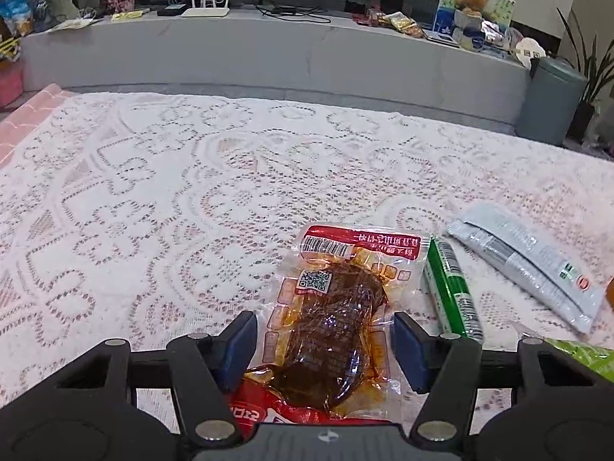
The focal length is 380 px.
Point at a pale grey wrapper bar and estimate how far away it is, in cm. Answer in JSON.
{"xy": [525, 261], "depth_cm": 24.8}
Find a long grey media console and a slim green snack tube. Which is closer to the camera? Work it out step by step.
Long grey media console: pixel (274, 49), depth ≈ 138.1 cm
Slim green snack tube: pixel (452, 291), depth ≈ 20.7 cm
Depths: 20.7 < 138.1
Closer: slim green snack tube
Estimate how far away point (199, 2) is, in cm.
137.5
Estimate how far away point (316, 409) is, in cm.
12.6
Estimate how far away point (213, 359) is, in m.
0.100
